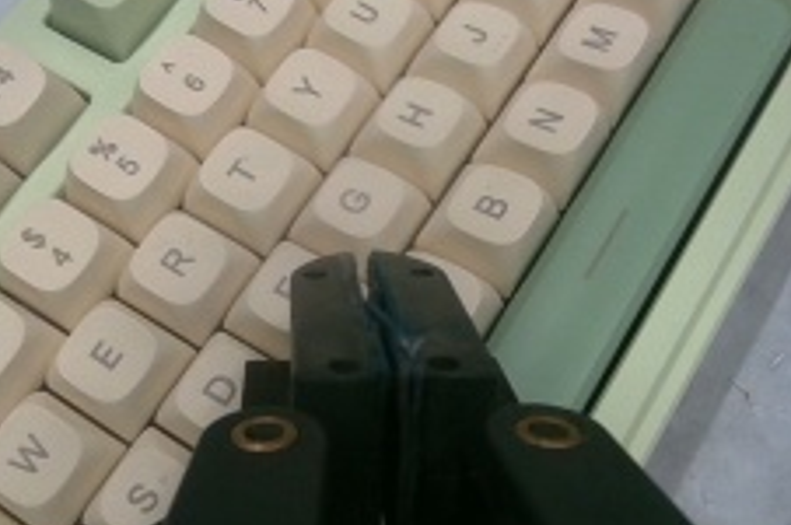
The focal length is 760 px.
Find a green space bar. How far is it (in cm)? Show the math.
Position in the image: (565, 323)
Opposite edges: (597, 166), (690, 222)
Apparent span = √((690 − 597)² + (222 − 166)²) = 109 px
Physical span ≈ 1.7 cm
Depth = focal length × physical span ÷ apparent span = 760 × 1.7 ÷ 109 = 11.9 cm
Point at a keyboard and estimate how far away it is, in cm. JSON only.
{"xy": [537, 113], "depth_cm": 12.5}
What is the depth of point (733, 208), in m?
0.12
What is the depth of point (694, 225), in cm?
12.5
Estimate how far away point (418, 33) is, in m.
0.14
